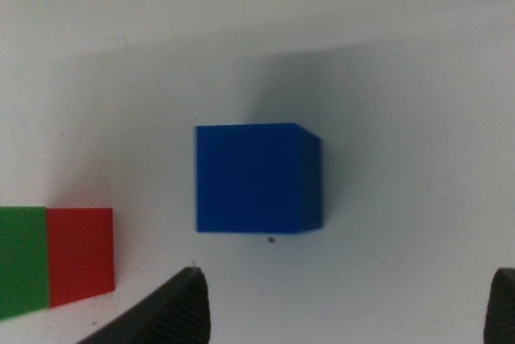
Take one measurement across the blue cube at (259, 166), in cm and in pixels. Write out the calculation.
Actual size ≈ 4.9 cm
Edge pixels: (259, 124), (259, 232)
Size in pixels = 232 − 124 = 108 px
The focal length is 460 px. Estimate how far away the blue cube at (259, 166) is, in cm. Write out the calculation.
Depth = focal length × actual size / size in pixels = 460 × 4.9 / 108 = 20.9 cm
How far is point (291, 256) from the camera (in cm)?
25.1
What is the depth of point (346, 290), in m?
0.24
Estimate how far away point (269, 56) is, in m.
0.26
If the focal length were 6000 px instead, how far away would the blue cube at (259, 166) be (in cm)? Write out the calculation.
Depth = focal length × actual size / size in pixels = 6000 × 4.9 / 108 = 272.2 cm
